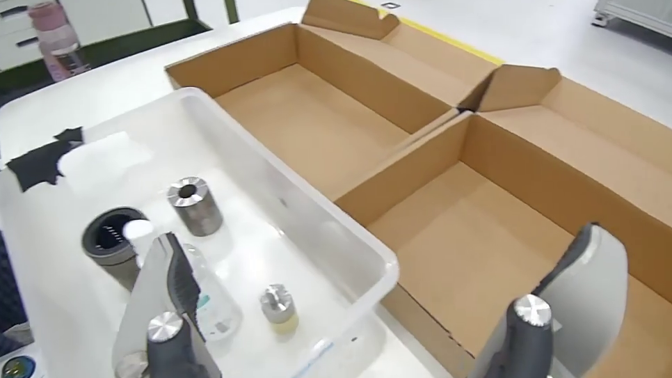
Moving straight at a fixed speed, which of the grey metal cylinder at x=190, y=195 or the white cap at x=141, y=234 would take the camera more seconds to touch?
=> The grey metal cylinder
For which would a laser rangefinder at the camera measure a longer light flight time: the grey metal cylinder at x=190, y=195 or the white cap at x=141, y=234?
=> The grey metal cylinder
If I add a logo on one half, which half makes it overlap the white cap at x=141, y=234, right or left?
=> Left
